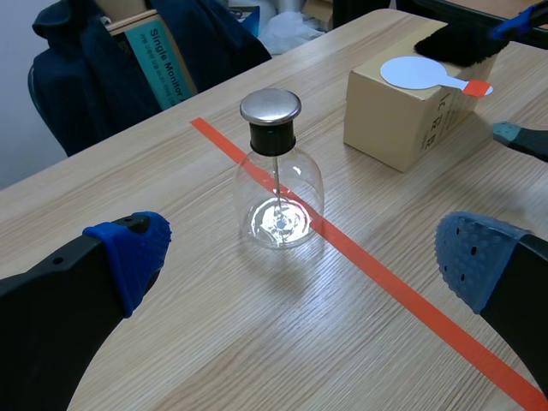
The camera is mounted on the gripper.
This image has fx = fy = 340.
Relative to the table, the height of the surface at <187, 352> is 0.0 cm.
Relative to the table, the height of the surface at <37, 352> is 24.0 cm.
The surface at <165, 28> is 8.1 cm above the table.
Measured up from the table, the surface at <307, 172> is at 8.1 cm.
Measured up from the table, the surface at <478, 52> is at 10.7 cm.
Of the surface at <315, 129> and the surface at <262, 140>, the surface at <315, 129> is lower.
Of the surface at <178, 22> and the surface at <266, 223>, the surface at <178, 22> is higher.
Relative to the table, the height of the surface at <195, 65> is 2.2 cm.
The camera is 30.4 cm above the table.
